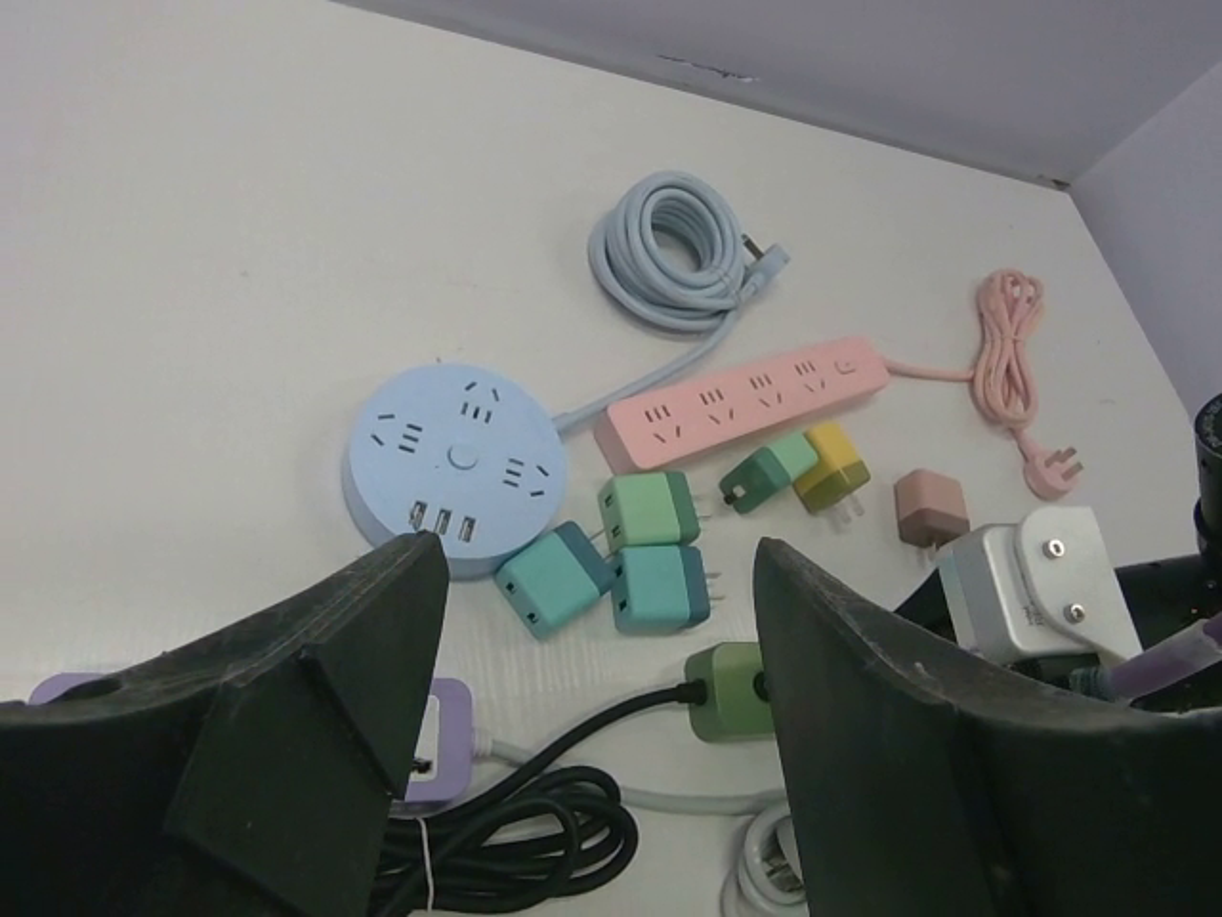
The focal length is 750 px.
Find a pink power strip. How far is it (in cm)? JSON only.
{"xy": [659, 428], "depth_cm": 42.7}
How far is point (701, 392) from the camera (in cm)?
45.0
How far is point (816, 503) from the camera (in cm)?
47.0
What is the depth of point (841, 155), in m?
0.686
